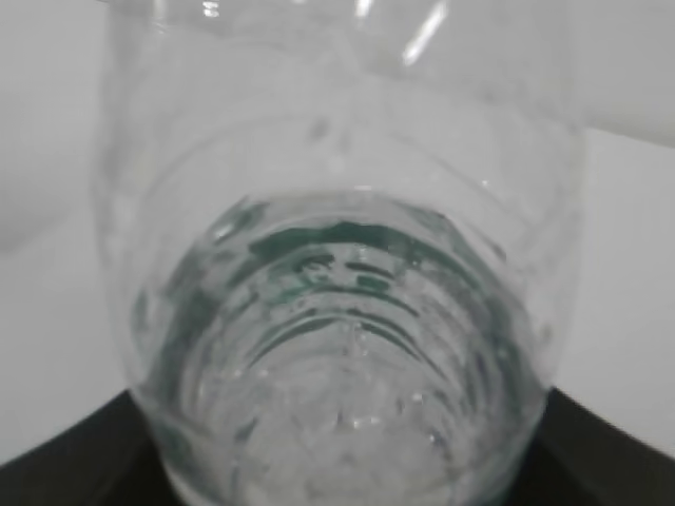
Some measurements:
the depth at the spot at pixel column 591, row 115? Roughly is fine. In camera coordinates, the spot at pixel column 591, row 115 has a depth of 40 centimetres.
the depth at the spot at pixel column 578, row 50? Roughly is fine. In camera coordinates, the spot at pixel column 578, row 50 has a depth of 38 centimetres.
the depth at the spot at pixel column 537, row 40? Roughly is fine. In camera coordinates, the spot at pixel column 537, row 40 has a depth of 37 centimetres.
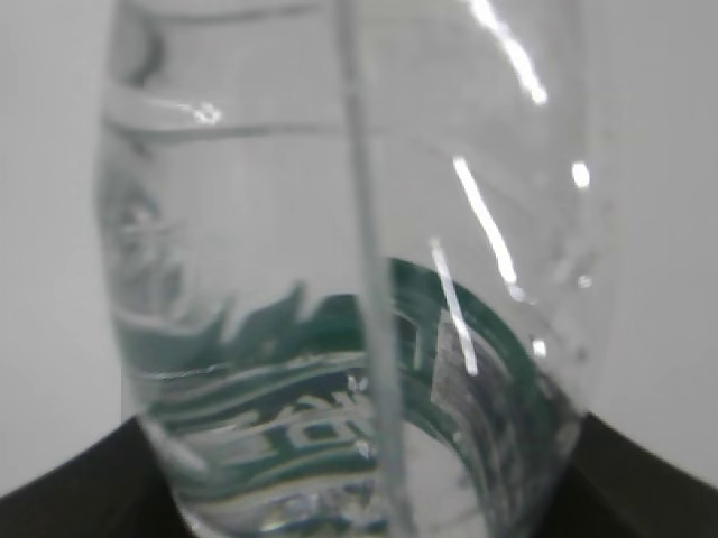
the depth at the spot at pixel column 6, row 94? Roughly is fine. In camera coordinates, the spot at pixel column 6, row 94 has a depth of 32 centimetres.
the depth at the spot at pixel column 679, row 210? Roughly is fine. In camera coordinates, the spot at pixel column 679, row 210 has a depth of 33 centimetres.
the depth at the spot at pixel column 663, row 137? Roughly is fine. In camera coordinates, the spot at pixel column 663, row 137 has a depth of 34 centimetres.
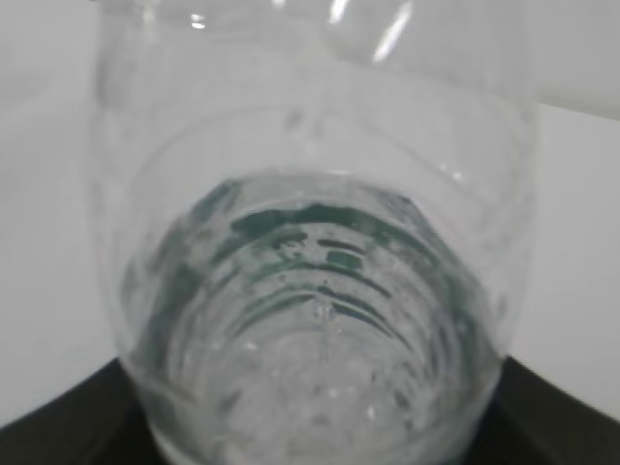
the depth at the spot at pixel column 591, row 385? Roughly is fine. In camera coordinates, the spot at pixel column 591, row 385 has a depth of 20 centimetres.
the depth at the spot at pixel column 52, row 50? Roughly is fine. In camera coordinates, the spot at pixel column 52, row 50 has a depth of 42 centimetres.
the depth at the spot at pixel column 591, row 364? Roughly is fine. In camera coordinates, the spot at pixel column 591, row 364 has a depth of 21 centimetres.
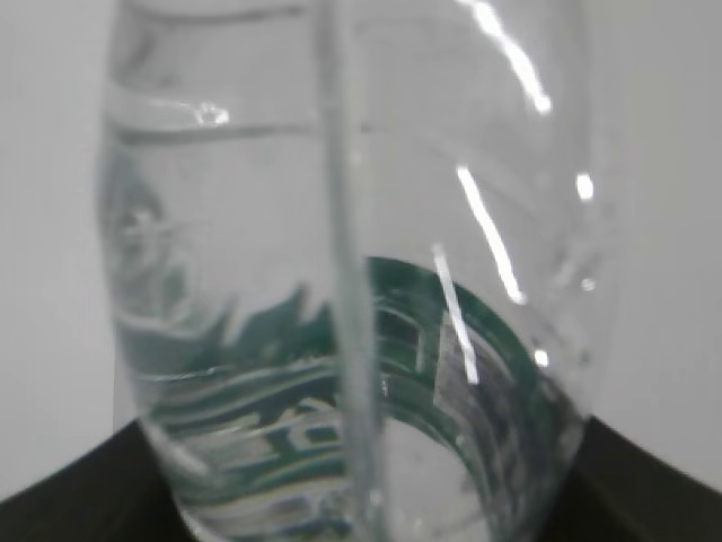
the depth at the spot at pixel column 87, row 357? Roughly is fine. In camera coordinates, the spot at pixel column 87, row 357 has a depth of 39 centimetres.
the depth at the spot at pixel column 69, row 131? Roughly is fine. In camera coordinates, the spot at pixel column 69, row 131 has a depth of 38 centimetres.
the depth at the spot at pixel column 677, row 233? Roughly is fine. In camera coordinates, the spot at pixel column 677, row 233 has a depth of 34 centimetres.
